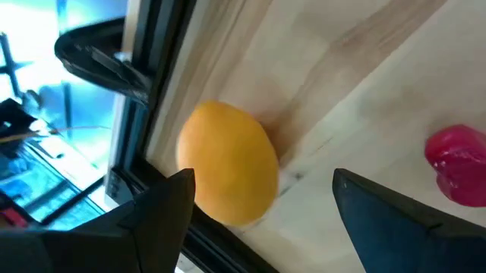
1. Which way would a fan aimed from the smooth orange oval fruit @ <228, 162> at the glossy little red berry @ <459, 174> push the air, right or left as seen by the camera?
Right
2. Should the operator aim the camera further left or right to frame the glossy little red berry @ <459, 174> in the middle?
Right
